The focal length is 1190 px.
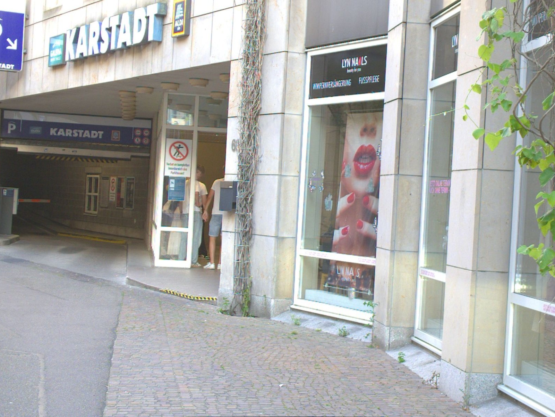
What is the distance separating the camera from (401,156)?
38.5 ft

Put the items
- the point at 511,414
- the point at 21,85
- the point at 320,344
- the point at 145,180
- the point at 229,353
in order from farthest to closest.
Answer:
the point at 145,180, the point at 21,85, the point at 320,344, the point at 229,353, the point at 511,414

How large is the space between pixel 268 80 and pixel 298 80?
1.84 ft

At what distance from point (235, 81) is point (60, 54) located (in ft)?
21.2

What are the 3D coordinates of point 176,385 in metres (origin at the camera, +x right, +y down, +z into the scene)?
(-0.80, 1.38, 9.38)

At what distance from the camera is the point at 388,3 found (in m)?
13.0

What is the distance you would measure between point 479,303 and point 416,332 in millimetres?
3059

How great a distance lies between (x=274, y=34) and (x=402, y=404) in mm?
6936

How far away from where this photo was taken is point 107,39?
65.3 feet

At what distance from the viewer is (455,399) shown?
360 inches

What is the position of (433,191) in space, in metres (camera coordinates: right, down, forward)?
(1.51, -0.16, 11.50)

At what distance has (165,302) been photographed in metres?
16.1

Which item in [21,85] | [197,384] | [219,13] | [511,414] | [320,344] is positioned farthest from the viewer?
[21,85]

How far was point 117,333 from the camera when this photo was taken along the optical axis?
494 inches

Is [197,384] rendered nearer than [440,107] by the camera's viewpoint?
Yes

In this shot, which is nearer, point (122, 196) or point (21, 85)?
point (21, 85)

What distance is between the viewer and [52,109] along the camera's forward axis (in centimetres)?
2796

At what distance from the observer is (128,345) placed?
11.7 m

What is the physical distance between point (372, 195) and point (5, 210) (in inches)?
657

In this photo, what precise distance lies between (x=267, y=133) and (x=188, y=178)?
6.51m

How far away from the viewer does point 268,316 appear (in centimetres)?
1468

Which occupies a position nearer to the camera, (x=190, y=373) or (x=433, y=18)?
(x=190, y=373)

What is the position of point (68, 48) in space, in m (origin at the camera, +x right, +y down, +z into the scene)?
(-3.89, -2.95, 22.12)
